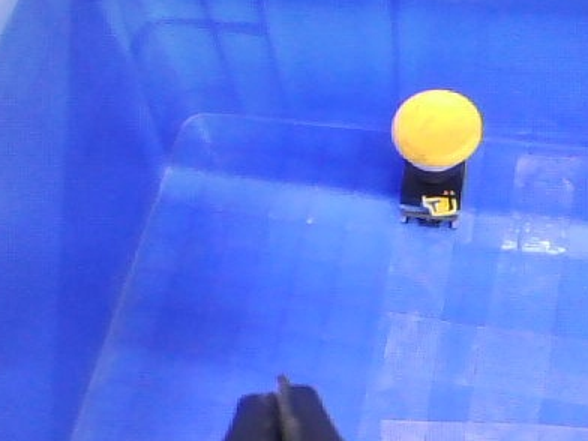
1. Camera-to-spot at pixel x=386, y=225 range? Report lengths in centimeters.
That's 39.5 centimetres.
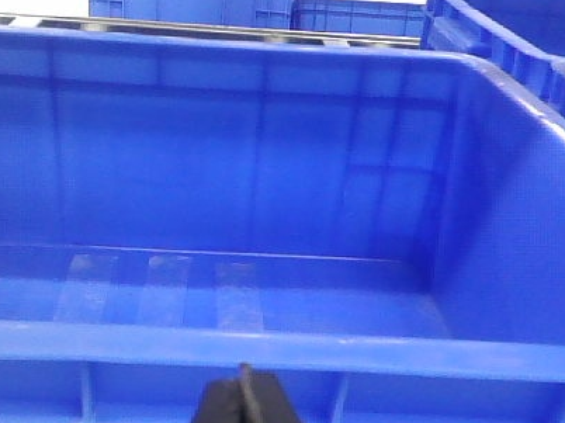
2. Camera-to-spot at pixel x=409, y=94 range? Report lengths in centimeters.
That's 47.7 centimetres.
